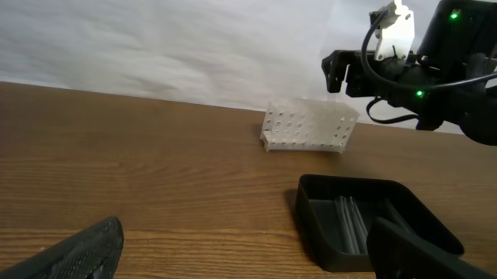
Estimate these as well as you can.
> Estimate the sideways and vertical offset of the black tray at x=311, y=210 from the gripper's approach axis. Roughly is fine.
right 8 centimetres and down 15 centimetres
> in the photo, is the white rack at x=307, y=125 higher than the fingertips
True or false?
true
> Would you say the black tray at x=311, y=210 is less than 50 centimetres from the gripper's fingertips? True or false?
true
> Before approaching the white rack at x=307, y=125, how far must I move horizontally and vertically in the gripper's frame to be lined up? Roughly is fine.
right 10 centimetres and down 12 centimetres
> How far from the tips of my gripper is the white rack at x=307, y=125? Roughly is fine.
42 centimetres
